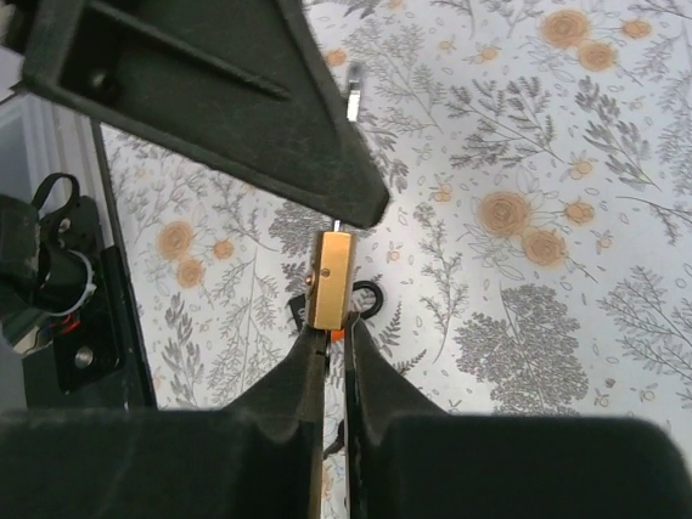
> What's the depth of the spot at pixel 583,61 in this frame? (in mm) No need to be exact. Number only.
404
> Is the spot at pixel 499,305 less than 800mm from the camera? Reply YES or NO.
YES.
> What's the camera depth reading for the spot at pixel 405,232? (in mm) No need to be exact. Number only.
400
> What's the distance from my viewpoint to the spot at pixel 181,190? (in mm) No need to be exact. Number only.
479
